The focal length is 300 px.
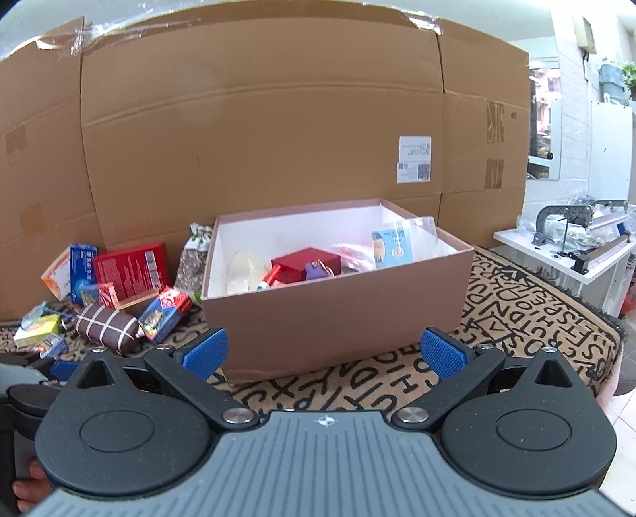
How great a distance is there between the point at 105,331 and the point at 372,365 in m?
0.371

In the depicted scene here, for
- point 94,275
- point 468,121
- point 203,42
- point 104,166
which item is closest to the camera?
point 203,42

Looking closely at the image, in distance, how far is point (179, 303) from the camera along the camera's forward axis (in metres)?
0.397

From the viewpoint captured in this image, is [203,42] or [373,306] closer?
[373,306]

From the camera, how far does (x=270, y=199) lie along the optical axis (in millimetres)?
494

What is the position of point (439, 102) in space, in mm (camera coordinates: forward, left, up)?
(502, -223, 310)

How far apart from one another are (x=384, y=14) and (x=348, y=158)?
30.3cm

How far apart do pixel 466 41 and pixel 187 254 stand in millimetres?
701

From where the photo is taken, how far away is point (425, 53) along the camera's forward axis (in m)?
0.454

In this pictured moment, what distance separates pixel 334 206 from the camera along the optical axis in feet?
1.734

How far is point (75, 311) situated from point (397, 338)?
0.551 m

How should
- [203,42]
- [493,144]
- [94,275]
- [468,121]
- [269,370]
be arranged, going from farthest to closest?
[493,144] → [468,121] → [94,275] → [203,42] → [269,370]

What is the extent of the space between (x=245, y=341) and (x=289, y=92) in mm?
382

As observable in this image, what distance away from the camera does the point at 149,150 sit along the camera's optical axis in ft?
1.304

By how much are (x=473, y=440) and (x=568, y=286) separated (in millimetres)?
614

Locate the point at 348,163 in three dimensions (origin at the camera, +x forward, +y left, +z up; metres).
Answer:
(0.507, -0.038, 0.168)

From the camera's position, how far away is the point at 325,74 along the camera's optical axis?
16.92 inches

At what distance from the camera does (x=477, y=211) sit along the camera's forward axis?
0.646 metres

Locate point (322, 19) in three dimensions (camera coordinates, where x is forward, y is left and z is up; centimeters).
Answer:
(38.7, 0.7, 40.9)

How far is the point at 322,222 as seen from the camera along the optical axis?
533 mm

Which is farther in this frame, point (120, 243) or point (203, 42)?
point (120, 243)

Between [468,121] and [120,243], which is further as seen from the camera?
[468,121]

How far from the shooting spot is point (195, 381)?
6.8cm
